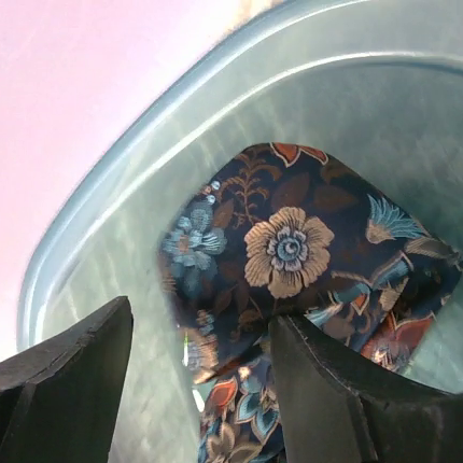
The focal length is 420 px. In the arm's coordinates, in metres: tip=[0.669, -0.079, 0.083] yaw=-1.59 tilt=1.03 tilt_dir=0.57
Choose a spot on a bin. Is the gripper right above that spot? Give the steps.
Bin: at (424, 92)
Going straight down, the gripper lands at: (198, 308)
Offset right in the picture ~ 0.055 m
Offset up in the picture ~ 0.076 m
Picture right, in the arm's axes = (cos(yaw), sin(yaw)) = (cos(-1.59), sin(-1.59)) = (-0.019, -1.000)
Picture up, in the arm's axes = (-sin(yaw), cos(yaw)) = (1.000, -0.019)
Move = offset right * picture right + offset up * picture up = 0.055 * (-0.019, -1.000) + 0.076 * (1.000, -0.019) = (0.075, -0.056) m
Goal = tip + move = (0.669, -0.079) + (0.075, -0.056) = (0.744, -0.135) m
Distance to move = sqrt(0.075**2 + (-0.056)**2) = 0.094 m
Lined up (within 0.02 m)? 0.094 >= 0.02, so no
